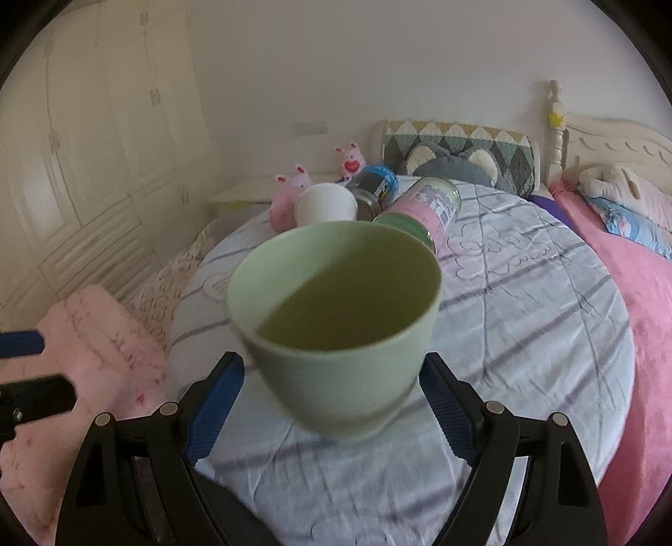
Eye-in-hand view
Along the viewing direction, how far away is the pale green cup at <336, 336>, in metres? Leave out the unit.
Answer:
0.14
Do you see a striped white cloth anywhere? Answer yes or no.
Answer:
yes
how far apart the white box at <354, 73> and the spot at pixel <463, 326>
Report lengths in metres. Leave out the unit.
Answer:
not visible
